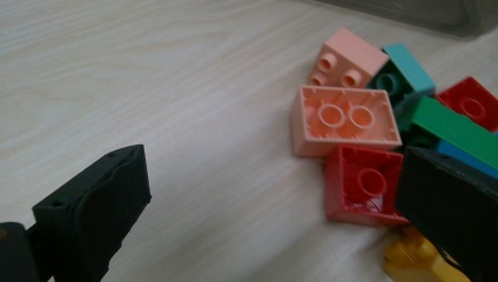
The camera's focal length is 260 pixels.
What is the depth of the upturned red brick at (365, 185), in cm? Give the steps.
True size ≈ 3.6 cm
Endpoints: (365, 149), (365, 225)
Apparent size = 225 − 149 = 76 px
Depth = focal length × true size / apparent size = 260 × 3.6 / 76 = 12.3 cm
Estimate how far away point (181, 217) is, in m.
0.122
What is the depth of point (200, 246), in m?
0.118
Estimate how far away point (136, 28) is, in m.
0.171
